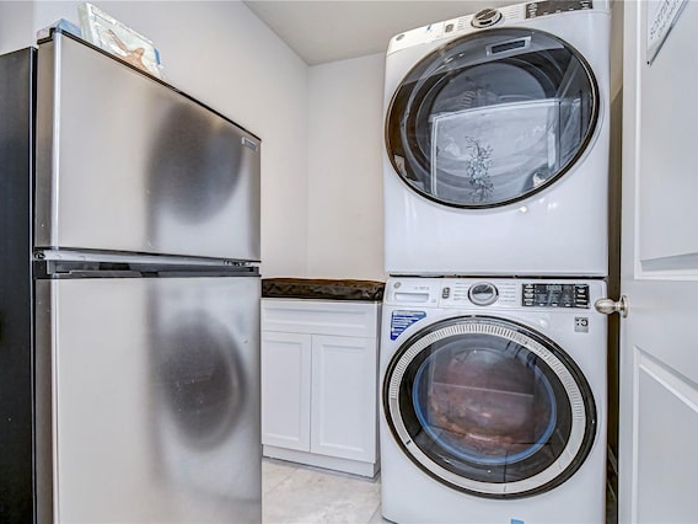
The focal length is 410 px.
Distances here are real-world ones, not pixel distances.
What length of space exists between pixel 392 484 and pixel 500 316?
2.50ft

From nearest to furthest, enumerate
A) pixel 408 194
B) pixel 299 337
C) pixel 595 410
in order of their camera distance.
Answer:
pixel 595 410
pixel 408 194
pixel 299 337

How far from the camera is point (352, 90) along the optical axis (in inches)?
109

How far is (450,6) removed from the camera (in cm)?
219

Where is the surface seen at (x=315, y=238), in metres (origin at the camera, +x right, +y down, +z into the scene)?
(-0.23, -0.17, 2.86)

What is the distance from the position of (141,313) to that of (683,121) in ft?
3.38

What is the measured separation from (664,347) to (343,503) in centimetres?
145

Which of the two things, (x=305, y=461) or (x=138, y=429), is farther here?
(x=305, y=461)

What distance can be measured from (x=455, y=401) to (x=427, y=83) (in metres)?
1.17

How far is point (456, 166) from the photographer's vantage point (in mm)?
1499

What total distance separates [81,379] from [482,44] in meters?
1.53

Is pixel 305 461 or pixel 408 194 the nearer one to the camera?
pixel 408 194

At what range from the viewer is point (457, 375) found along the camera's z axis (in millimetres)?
1440

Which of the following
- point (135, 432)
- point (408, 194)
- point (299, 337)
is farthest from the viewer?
point (299, 337)

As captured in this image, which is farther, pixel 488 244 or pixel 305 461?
pixel 305 461

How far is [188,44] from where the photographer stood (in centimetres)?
187

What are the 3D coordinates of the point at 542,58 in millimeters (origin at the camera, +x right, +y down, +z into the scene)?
(653, -685, 1370)

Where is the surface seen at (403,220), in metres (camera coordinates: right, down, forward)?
(0.21, -0.16, 1.57)

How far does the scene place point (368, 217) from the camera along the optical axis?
2.71 meters

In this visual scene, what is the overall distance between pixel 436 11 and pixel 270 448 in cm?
249

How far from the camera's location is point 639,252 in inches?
34.0

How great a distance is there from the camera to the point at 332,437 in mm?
1918

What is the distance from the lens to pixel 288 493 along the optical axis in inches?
70.4
